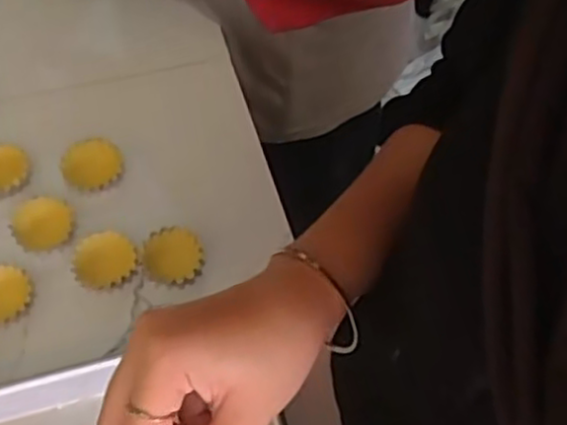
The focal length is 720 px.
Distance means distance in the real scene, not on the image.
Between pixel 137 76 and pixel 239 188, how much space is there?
0.479ft

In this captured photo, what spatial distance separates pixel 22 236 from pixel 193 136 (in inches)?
6.01

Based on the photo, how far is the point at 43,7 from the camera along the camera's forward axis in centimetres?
62.6

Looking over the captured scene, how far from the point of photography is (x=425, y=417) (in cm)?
29.9

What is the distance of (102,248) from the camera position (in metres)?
0.499

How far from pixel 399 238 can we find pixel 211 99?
0.985 feet

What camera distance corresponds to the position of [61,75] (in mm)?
586

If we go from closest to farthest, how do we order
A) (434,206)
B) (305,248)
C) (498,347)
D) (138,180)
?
(498,347) → (434,206) → (305,248) → (138,180)

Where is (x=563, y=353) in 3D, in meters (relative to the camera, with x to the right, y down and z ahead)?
(0.077, 0.039, 0.203)

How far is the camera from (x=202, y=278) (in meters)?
0.502

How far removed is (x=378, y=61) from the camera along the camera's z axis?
71.8cm

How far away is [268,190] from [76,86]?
190 millimetres

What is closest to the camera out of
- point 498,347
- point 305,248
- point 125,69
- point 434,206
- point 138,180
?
point 498,347

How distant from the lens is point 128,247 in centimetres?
50.2

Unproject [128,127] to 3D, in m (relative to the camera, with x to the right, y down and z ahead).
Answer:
(-0.125, -0.069, 0.572)

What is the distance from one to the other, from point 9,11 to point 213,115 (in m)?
0.217

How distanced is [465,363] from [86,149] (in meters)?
0.364

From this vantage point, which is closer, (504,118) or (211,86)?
(504,118)

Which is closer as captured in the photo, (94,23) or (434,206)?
(434,206)

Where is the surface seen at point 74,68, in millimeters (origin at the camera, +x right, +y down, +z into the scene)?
(-176, -122, 592)

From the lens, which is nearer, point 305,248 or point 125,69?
point 305,248

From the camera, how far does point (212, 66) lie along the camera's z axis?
1.966 ft

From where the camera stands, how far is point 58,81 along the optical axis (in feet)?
1.919
